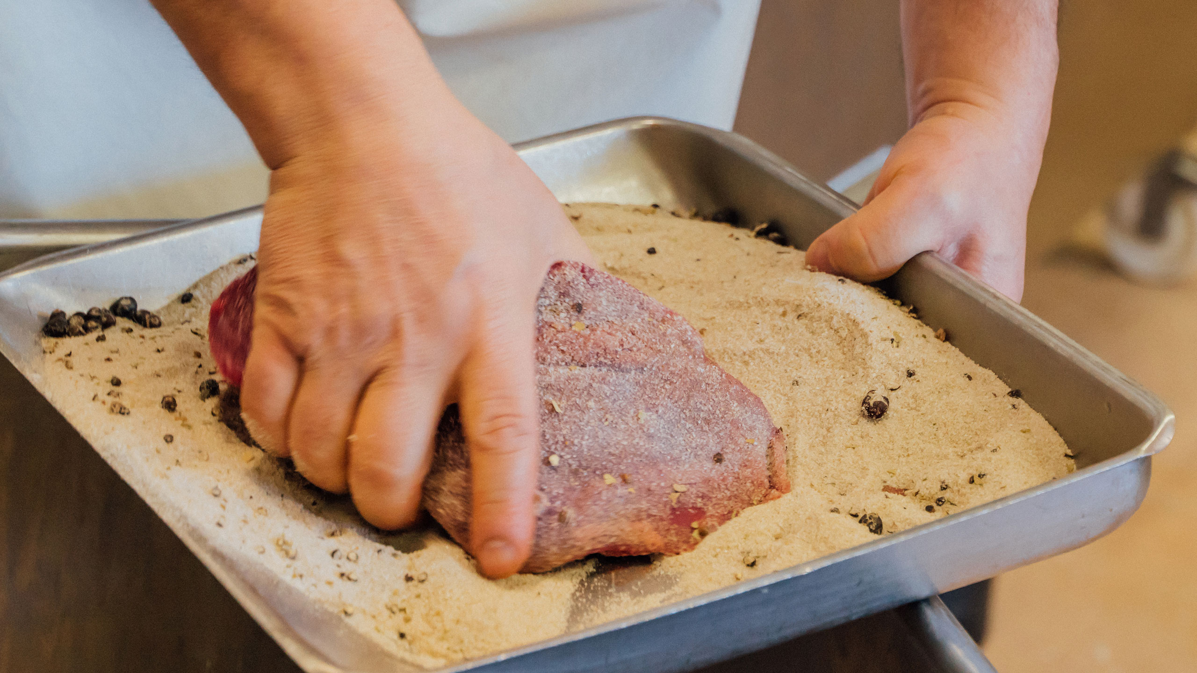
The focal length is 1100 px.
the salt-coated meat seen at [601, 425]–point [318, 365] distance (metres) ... 0.08
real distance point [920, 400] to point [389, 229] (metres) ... 0.19
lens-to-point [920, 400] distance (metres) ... 0.37
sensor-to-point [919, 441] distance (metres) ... 0.35
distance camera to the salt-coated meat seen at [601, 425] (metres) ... 0.32
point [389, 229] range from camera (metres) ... 0.29
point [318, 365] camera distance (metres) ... 0.30
